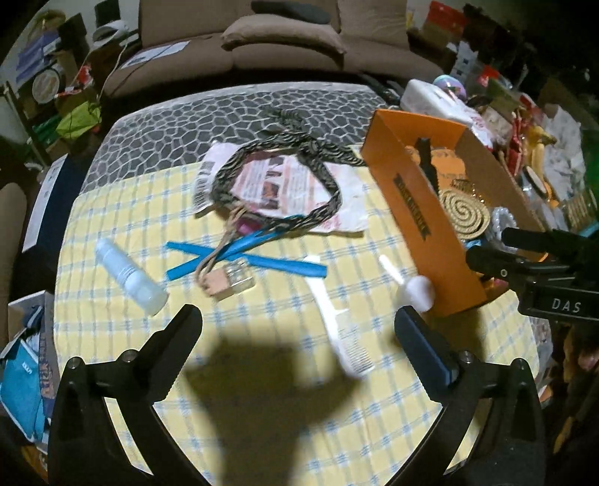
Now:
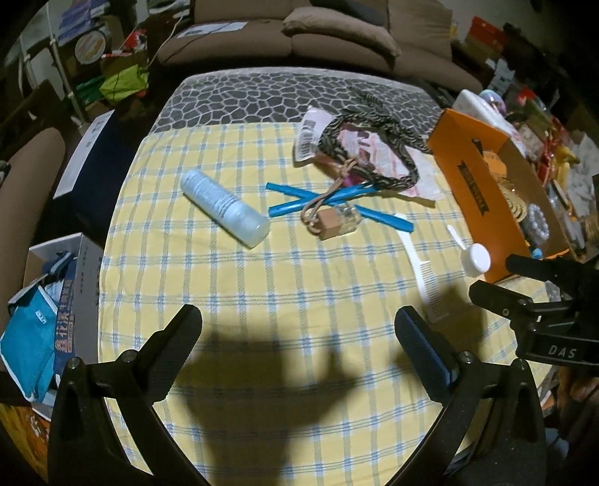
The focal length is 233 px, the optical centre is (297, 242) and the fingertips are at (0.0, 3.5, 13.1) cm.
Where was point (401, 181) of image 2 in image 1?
[310, 217]
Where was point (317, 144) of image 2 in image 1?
[210, 192]
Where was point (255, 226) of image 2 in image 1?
[148, 297]
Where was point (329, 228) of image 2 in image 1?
[218, 292]
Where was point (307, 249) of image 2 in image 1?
[203, 313]
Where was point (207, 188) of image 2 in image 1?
[112, 260]
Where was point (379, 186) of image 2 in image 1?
[279, 229]
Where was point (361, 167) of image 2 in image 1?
[252, 214]
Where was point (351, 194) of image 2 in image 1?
[248, 245]
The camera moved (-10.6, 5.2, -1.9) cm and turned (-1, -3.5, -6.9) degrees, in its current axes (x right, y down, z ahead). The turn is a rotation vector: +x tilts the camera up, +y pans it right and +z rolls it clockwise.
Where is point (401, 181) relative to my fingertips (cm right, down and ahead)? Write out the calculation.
Match in image 1: (310, 217)
Lens distortion: too large to triangulate
Depth: about 28.3 cm
Right of the camera: about 14.0 cm
Down from the camera: about -8.2 cm
From the fingertips = (right, down, depth) - fingertips = (14.0, -8.2, 28.3) - (0.0, 3.5, 13.1) = (14.0, -11.7, 15.2) cm
If I closed now, would that point be between the fingertips? no
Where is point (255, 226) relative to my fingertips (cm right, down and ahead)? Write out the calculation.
Match in image 1: (148, 297)
Lens distortion: too large to triangulate
Depth: about 22.7 cm
Right of the camera = (x - centre x) * depth / focal length = (255 - 297) * 22.7 / 233 = -4.1 cm
Down from the camera = (y - centre y) * depth / focal length = (226 - 242) * 22.7 / 233 = -1.6 cm
From the fingertips = (right, down, depth) - fingertips = (-4.1, -1.6, 22.7) - (0.0, 3.5, 13.1) = (-4.1, -5.1, 9.6) cm
If I closed now, would that point be between the fingertips? no
